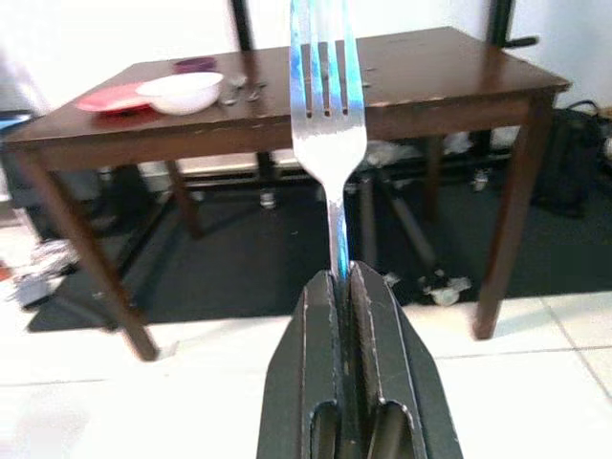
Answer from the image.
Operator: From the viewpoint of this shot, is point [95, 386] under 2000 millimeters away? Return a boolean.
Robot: True
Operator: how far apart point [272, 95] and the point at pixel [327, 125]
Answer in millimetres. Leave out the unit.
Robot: 654
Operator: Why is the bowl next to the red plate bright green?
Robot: It isn't green; it's white.
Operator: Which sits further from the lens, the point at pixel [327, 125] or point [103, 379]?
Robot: point [103, 379]
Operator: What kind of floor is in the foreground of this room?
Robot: Pale, light-coloured tiles
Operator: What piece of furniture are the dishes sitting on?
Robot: A dark brown wooden table
